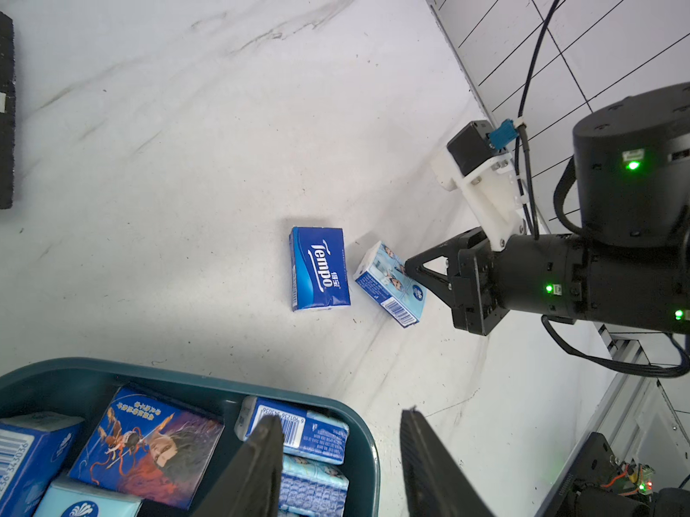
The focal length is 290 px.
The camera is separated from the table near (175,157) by 257 mm.
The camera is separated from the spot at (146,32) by 272 mm.
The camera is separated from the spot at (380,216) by 343 mm.
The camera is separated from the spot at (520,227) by 218 mm.
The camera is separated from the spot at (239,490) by 62 mm.
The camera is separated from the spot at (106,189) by 228 mm.
